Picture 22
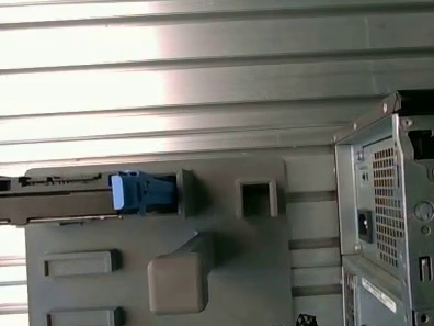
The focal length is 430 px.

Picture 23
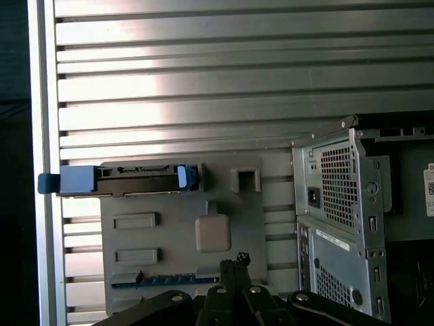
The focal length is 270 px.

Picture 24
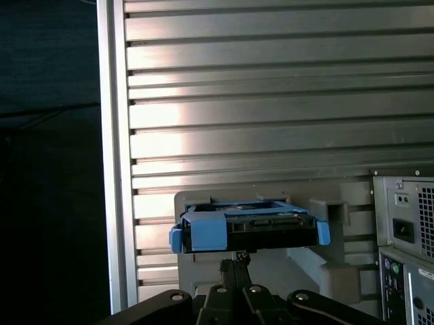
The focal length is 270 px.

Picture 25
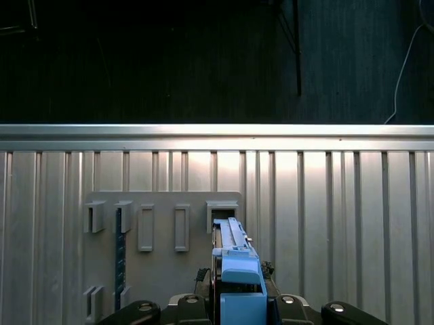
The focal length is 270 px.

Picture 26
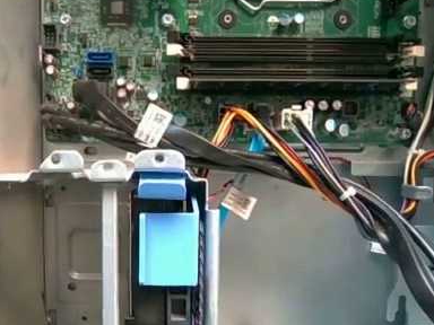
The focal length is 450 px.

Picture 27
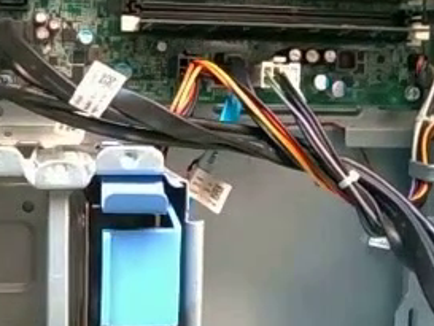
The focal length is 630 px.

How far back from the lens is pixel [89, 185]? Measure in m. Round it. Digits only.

0.16

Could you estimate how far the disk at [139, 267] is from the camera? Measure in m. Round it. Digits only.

0.16

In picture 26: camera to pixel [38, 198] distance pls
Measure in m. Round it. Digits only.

0.29

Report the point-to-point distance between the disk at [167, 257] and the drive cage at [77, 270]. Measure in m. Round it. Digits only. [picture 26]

0.17

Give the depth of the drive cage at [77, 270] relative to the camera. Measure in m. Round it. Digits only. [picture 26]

0.30

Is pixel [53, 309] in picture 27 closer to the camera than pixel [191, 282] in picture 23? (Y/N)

Y.

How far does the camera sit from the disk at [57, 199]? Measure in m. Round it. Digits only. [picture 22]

0.22

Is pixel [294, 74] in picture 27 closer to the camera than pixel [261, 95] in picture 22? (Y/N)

Y.

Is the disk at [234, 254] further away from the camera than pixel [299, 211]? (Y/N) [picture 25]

N.

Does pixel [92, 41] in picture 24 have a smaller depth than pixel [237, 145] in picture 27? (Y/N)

N.

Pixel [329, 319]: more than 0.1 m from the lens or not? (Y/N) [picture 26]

Y.

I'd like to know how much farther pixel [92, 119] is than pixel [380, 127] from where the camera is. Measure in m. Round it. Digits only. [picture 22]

0.14

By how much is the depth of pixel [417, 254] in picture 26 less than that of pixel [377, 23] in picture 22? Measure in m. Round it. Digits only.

0.14

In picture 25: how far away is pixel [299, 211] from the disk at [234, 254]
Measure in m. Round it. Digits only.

0.25

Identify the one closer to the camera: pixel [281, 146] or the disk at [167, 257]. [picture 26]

disk at [167, 257]

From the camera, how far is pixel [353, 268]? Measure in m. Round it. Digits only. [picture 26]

0.33

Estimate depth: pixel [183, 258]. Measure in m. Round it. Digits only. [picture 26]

0.16

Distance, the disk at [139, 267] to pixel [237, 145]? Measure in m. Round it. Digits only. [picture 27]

0.10

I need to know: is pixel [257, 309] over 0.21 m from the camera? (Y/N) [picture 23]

N.

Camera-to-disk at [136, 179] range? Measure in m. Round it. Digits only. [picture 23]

0.21

